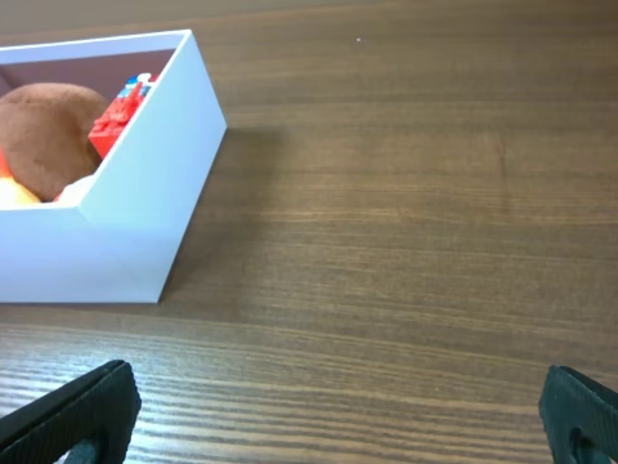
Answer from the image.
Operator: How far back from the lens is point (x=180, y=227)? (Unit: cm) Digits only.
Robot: 30.9
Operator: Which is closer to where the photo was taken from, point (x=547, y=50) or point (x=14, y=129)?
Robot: point (x=14, y=129)
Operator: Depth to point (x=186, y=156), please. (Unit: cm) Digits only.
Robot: 31.4
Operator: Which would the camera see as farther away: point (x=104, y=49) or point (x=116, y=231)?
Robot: point (x=104, y=49)
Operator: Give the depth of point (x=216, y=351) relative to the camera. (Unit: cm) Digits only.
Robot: 24.5
